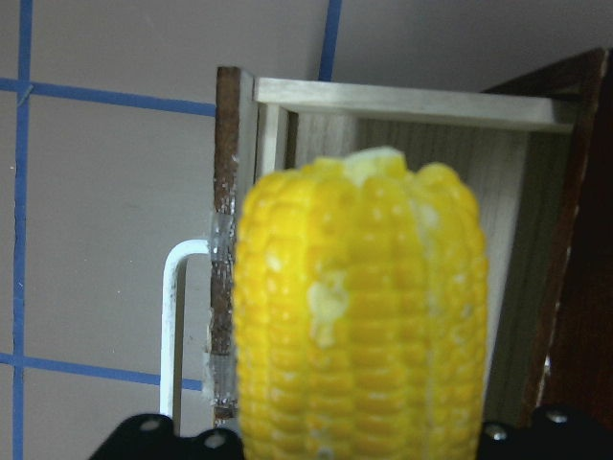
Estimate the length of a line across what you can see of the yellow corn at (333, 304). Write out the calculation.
Actual size ≈ 5.5 cm
Edges: (235, 304), (485, 304)
Size in the image = 485 - 235 = 250 px
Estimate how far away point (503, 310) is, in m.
0.25
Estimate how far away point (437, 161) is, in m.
0.23
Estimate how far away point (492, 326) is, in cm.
24.7
